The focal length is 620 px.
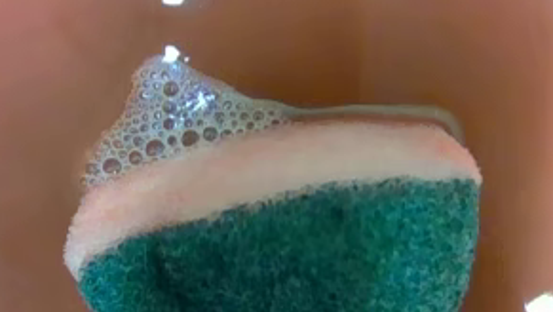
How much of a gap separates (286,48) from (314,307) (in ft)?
0.126

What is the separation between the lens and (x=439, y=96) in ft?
0.307

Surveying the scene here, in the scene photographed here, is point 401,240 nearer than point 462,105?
Yes

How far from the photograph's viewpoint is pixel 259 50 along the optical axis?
0.301 ft

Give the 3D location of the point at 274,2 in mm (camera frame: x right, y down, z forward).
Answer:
(0, -22, 91)

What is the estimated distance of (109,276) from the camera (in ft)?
0.247

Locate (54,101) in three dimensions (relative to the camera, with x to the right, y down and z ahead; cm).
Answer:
(-3.3, -0.8, 9.2)

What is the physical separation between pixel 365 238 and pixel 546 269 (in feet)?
0.140

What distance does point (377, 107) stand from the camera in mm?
94

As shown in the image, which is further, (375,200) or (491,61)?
(491,61)

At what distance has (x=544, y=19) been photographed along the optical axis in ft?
0.303

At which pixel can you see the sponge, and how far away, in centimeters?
[286,284], 7.4 centimeters

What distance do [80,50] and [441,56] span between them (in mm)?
53

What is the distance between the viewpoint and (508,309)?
98 mm

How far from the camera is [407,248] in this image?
7.3 cm

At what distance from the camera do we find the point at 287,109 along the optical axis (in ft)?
0.305

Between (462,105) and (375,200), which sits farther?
(462,105)
